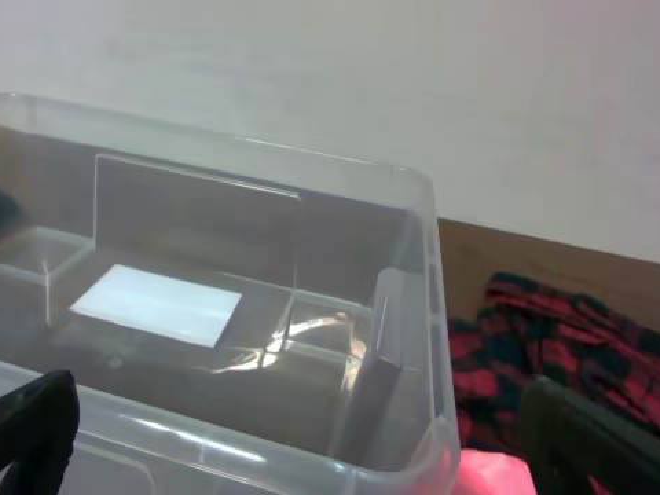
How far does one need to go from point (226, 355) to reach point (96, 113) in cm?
23.1

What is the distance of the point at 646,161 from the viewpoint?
0.544 metres

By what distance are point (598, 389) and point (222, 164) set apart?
1.038ft

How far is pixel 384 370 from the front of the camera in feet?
0.716

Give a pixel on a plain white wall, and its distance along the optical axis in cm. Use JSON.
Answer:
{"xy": [439, 95], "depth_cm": 54.5}

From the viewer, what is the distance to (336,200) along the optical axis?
355mm

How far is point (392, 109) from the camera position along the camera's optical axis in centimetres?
56.0

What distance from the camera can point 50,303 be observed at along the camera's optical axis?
0.334 metres

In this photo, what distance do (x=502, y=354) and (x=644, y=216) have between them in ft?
1.214

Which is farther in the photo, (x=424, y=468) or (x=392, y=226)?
(x=392, y=226)

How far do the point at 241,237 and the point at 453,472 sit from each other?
28.2 cm

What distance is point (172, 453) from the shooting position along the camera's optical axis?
0.422ft

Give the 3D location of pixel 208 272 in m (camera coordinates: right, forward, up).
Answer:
(-0.110, 0.395, -0.023)

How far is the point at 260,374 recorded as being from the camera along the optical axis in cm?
31.2

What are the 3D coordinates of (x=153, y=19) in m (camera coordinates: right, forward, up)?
(-0.225, 0.549, 0.291)

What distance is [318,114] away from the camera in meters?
0.576

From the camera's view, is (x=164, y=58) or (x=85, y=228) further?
(x=164, y=58)
